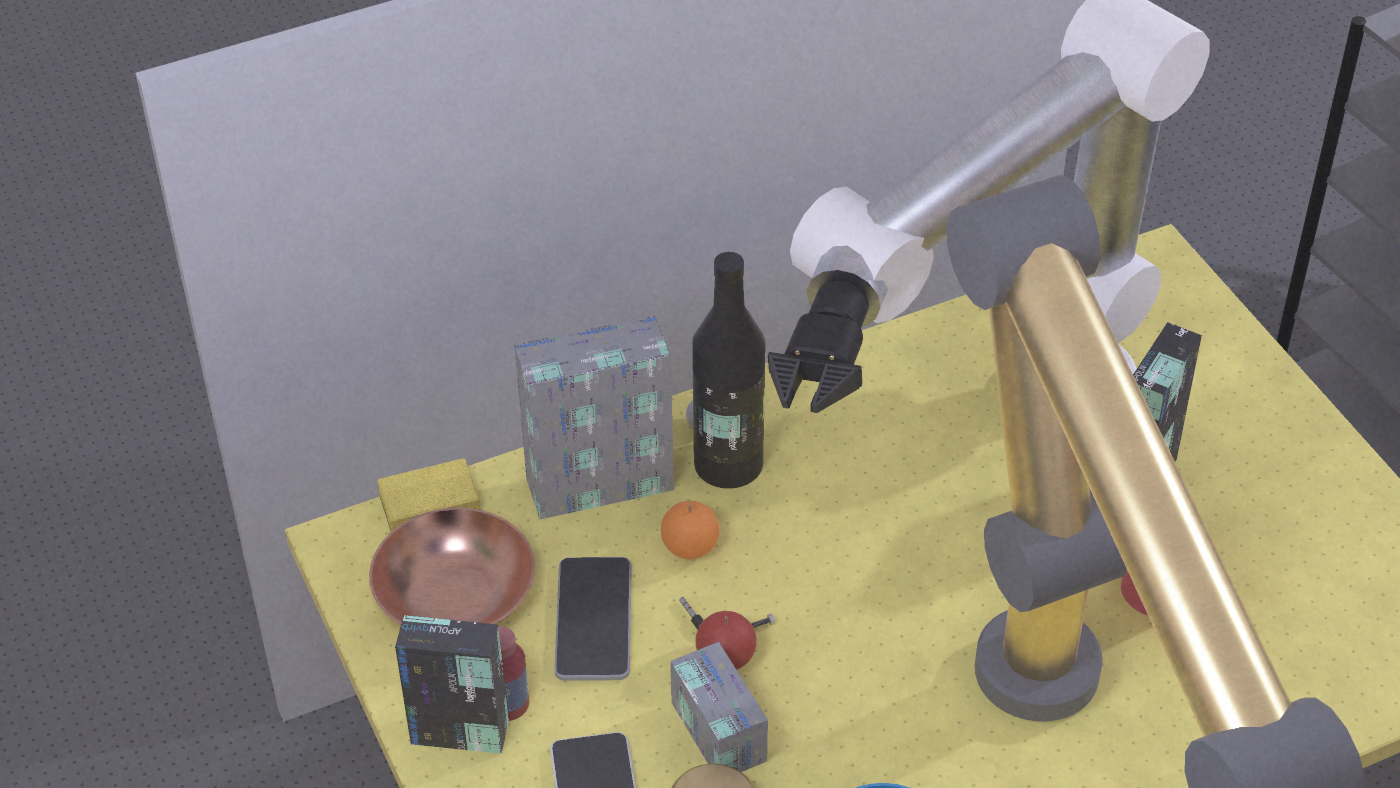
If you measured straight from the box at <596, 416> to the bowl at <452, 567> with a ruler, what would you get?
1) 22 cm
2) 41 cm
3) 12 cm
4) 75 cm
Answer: 1)
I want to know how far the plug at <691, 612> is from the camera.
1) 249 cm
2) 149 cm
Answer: 1)
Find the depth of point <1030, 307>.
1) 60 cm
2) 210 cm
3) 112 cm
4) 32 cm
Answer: 2)
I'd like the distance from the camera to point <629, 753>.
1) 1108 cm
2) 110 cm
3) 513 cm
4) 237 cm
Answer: 4)
